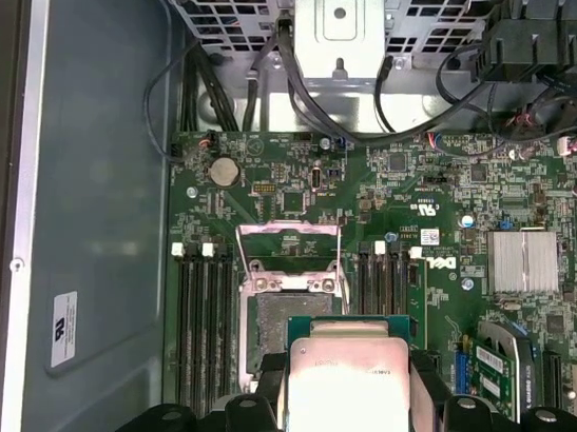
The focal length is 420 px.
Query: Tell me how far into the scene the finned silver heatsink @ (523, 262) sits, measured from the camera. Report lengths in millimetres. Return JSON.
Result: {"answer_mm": 283}
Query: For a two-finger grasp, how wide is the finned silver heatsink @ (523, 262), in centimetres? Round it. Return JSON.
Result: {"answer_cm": 5}
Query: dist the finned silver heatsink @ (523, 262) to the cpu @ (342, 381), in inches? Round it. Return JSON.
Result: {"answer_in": 8}
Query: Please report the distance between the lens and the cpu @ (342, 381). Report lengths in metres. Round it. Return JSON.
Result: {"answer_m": 0.14}
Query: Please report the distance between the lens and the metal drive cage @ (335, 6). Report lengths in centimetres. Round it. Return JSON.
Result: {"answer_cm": 22}
